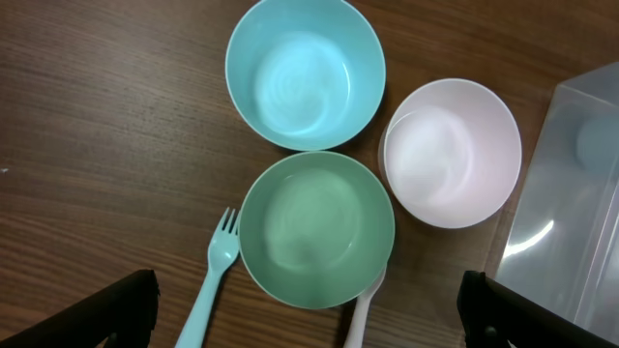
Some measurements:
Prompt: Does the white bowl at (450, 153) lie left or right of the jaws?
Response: right

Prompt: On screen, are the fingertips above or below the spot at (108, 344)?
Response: above

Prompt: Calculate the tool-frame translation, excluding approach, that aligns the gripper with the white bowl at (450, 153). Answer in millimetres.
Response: 132 millimeters to the right and 39 millimeters down

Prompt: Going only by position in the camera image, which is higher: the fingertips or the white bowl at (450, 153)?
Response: the white bowl at (450, 153)

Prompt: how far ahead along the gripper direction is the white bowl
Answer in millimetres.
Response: 203 millimeters

